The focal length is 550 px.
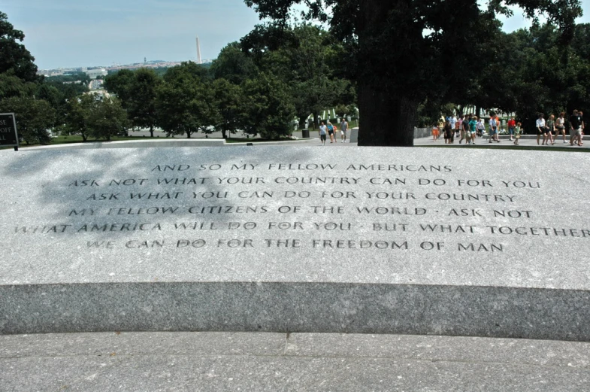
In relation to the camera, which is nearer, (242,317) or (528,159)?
(242,317)

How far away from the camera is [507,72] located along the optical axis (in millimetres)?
36312

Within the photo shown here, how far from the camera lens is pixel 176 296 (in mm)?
3947

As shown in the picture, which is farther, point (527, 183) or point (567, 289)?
point (527, 183)

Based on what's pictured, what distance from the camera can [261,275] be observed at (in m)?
3.95

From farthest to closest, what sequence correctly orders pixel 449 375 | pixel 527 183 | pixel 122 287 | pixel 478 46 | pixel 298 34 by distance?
pixel 298 34 > pixel 478 46 > pixel 527 183 > pixel 122 287 > pixel 449 375

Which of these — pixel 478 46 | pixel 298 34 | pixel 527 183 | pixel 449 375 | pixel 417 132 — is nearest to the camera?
pixel 449 375

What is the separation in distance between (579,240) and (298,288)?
221 cm

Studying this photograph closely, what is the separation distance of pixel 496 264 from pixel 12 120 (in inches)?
470

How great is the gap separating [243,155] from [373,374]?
3.20 m

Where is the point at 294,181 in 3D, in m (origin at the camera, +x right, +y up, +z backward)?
(-0.01, 0.14, -5.29)

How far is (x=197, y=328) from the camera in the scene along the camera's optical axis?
402 cm

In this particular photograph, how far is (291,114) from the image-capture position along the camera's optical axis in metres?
38.6

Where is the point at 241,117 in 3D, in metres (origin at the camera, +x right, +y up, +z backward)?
(-3.79, 5.55, -39.03)

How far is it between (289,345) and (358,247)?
95cm

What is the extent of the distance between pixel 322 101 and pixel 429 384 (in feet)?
151

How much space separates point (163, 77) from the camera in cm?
6309

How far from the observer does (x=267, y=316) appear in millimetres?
3959

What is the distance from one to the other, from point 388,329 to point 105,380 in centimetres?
192

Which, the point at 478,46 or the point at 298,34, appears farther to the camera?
the point at 298,34

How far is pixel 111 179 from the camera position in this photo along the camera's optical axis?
18.0 ft

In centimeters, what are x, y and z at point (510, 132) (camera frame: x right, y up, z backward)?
(1148, 336, -2927)

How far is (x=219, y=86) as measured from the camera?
42.3 meters
